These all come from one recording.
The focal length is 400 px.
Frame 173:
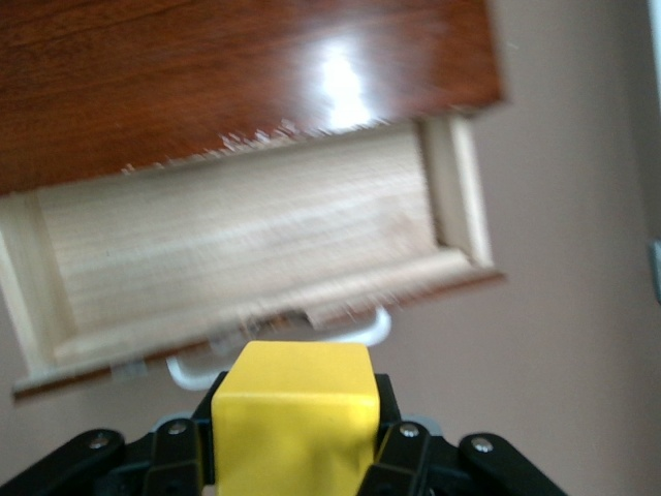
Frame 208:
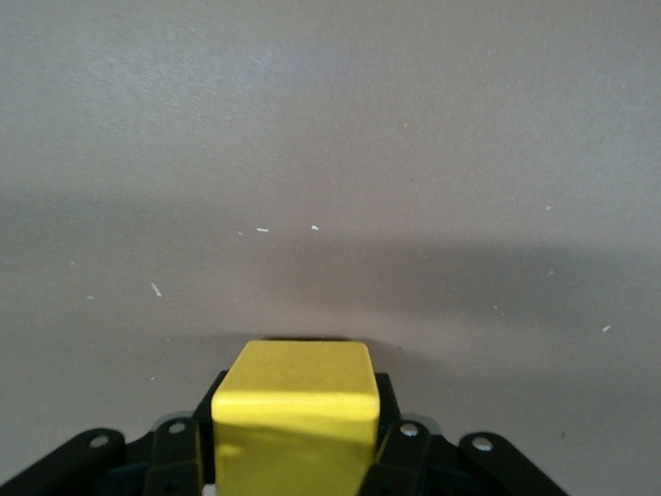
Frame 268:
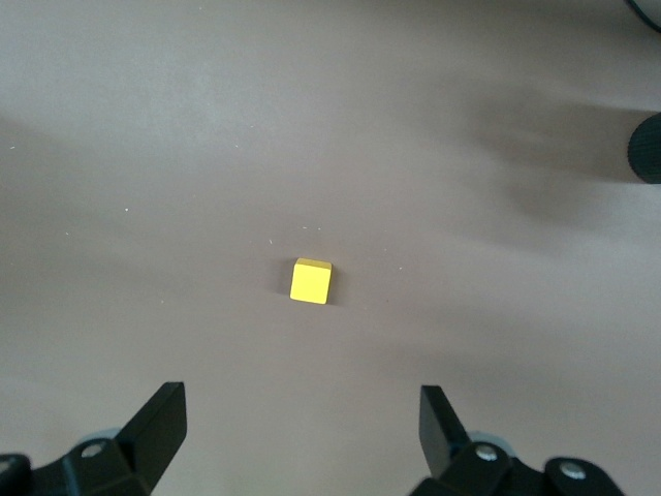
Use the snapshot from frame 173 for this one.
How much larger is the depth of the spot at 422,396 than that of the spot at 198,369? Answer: 0.197 m
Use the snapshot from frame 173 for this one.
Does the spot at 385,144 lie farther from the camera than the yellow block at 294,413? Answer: yes
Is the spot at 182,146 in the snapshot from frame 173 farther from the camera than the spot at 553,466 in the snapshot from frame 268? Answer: yes
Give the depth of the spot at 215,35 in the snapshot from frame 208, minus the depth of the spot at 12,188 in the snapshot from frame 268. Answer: -0.445 m
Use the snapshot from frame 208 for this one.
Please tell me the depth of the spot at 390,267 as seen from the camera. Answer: 0.169 m
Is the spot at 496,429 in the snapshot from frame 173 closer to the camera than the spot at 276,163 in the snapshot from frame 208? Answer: no
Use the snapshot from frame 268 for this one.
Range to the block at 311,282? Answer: 0.554 m
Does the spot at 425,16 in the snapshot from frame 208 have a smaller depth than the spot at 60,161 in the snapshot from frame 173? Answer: yes
